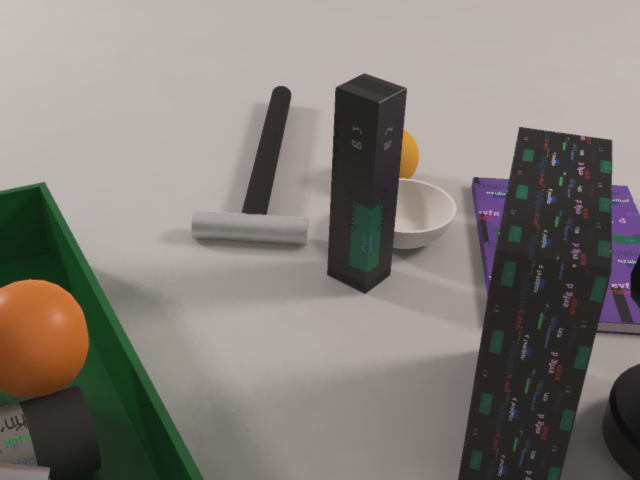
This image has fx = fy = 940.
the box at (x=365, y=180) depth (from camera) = 786 mm
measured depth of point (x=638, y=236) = 918 mm
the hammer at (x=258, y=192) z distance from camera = 939 mm
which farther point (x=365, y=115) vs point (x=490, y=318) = point (x=365, y=115)
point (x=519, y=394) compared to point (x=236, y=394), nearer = point (x=519, y=394)
